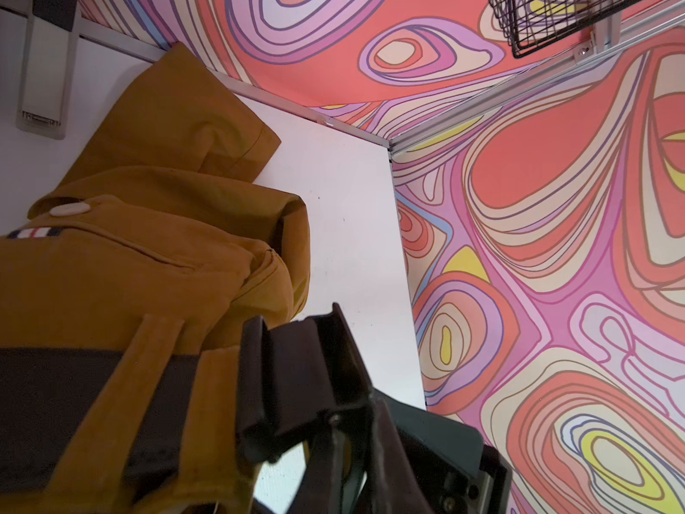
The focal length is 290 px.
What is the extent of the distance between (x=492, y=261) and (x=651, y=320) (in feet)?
0.889

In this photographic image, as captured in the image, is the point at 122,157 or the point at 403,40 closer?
the point at 122,157

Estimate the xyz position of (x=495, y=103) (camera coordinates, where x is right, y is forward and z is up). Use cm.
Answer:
(34.3, 62.7, 32.1)

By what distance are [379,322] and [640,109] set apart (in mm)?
595

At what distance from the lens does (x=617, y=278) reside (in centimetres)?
50.1

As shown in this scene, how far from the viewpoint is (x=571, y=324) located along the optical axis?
55.0cm

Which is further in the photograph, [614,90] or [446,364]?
[446,364]

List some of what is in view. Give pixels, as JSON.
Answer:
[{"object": "belt", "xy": [5, 400]}]

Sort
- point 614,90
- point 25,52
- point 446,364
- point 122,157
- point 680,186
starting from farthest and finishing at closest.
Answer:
point 446,364
point 614,90
point 680,186
point 122,157
point 25,52

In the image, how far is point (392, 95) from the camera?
0.599 metres

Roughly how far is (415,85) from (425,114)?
0.121 meters

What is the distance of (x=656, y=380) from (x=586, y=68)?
539 millimetres

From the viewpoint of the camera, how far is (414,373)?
2.307 ft

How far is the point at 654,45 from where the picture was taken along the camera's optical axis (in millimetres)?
462

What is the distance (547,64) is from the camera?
547 mm

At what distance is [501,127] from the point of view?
2.066 feet

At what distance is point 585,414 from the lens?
1.772 ft

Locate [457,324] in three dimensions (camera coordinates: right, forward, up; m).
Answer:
(0.290, 0.714, -0.158)
